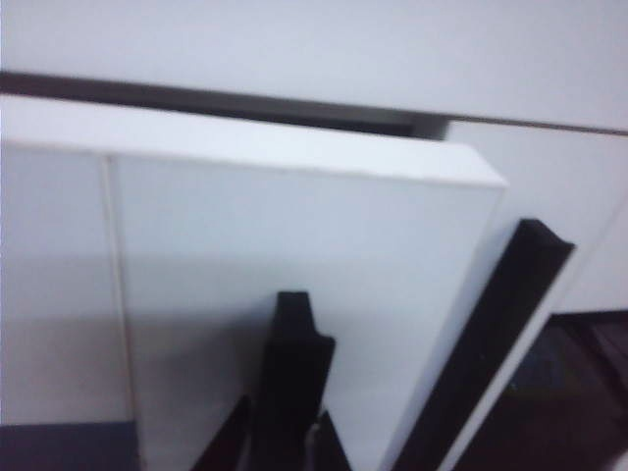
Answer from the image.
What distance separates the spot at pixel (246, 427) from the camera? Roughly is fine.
I'd estimate 3 inches.
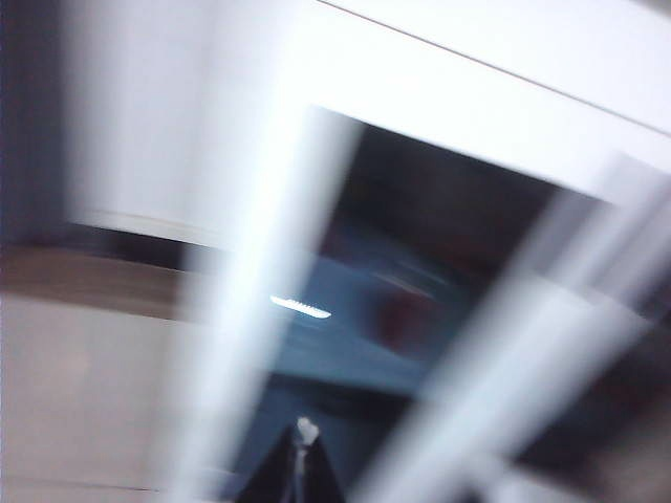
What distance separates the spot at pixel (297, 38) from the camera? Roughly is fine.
I'd estimate 13 inches.
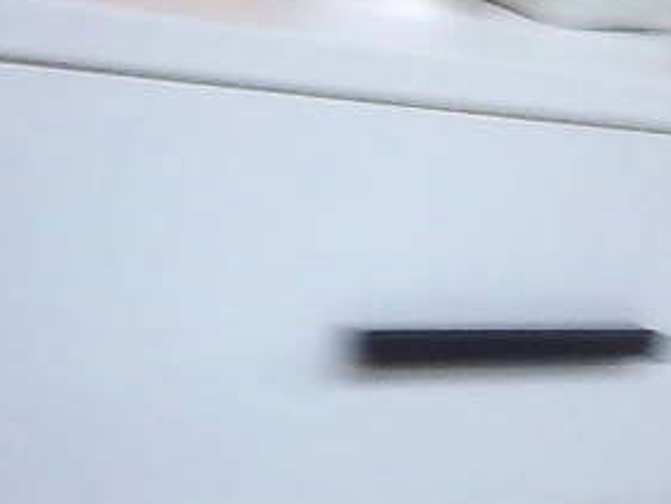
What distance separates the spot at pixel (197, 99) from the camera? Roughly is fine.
I'd estimate 13 inches.
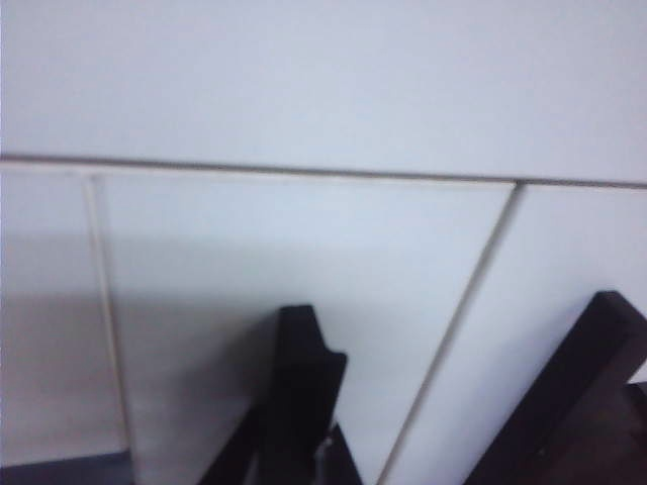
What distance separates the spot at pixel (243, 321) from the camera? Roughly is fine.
I'd estimate 3 inches.
